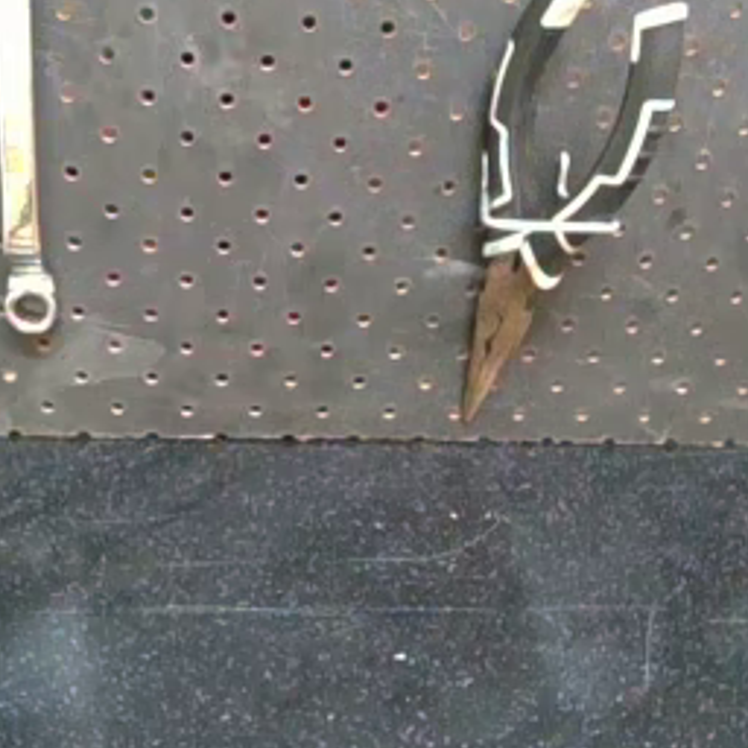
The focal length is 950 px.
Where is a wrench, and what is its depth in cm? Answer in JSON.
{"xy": [30, 305], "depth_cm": 34.3}
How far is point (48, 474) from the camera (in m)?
0.35
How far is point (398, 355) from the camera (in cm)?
36.3
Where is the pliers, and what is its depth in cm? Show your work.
Location: (536, 226)
Opposite edges: (482, 176), (615, 229)
Span in pixels = sqrt((615 - 482)^2 + (229 - 176)^2) = 143 px
Physical span: about 4.8 cm
Depth = focal length * physical span / span in pixels = 950 * 4.8 / 143 = 31.9 cm
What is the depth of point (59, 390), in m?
0.36
